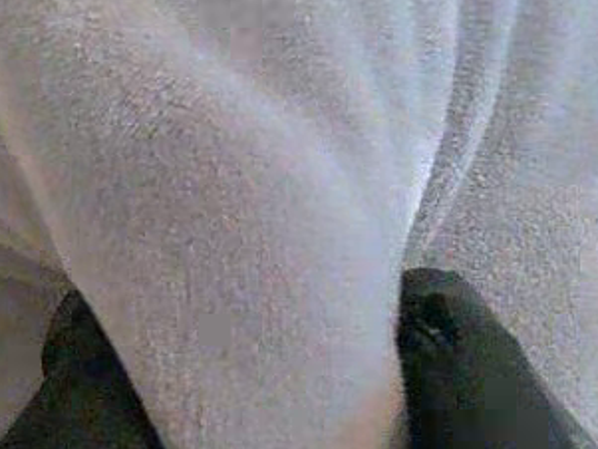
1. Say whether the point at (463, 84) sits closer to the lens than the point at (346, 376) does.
no
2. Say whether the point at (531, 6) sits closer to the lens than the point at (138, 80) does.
no
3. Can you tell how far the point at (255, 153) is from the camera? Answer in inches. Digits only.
2.6
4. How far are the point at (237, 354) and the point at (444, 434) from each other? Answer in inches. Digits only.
0.7
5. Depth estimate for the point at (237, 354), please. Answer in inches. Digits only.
2.5
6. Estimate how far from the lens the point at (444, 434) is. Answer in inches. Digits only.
2.6
